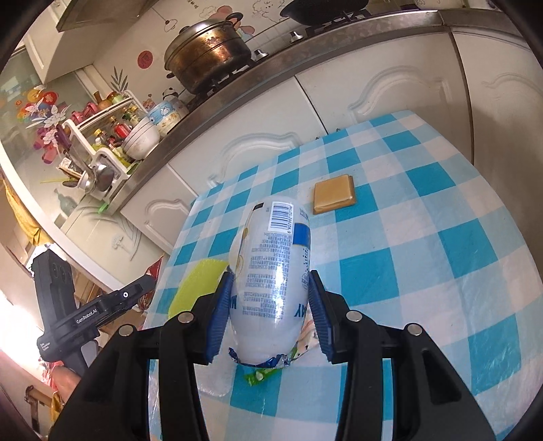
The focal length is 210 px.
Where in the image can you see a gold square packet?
(334, 193)

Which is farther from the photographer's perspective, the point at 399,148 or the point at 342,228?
the point at 399,148

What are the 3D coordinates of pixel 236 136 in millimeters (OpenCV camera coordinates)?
(-88, -212, 467)

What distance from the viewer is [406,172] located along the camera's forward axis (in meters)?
0.242

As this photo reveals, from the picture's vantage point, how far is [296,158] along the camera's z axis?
0.429 m

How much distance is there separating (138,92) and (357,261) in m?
1.274

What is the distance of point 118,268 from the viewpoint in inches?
28.32

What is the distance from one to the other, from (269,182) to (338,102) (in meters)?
0.234

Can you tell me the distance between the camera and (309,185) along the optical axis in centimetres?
33.8

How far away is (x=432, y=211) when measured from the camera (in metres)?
0.184

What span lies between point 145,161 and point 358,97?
0.580 metres

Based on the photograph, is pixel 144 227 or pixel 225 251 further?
pixel 144 227

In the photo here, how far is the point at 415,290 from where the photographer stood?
0.149 metres

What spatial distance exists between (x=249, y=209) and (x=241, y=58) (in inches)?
19.38

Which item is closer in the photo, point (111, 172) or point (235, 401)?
point (235, 401)

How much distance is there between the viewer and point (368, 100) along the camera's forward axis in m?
0.363

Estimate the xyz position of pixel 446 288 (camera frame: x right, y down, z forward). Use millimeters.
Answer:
(154, 56, 131)

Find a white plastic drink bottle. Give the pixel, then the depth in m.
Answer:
[271,271], 0.100 m

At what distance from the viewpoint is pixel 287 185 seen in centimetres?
37.4
